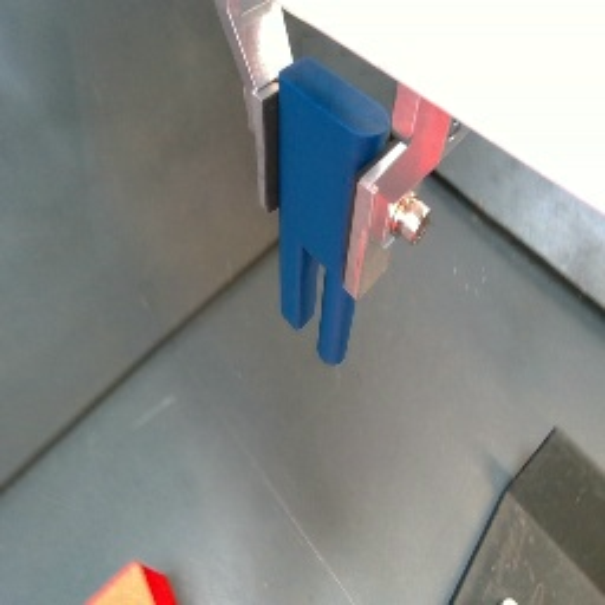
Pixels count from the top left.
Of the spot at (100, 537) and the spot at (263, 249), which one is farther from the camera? spot at (263, 249)
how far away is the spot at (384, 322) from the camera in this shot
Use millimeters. 278
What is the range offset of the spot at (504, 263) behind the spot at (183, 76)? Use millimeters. 63
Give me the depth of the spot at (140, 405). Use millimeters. 242
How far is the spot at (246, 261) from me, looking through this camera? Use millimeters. 284
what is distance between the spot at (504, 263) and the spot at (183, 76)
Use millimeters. 273
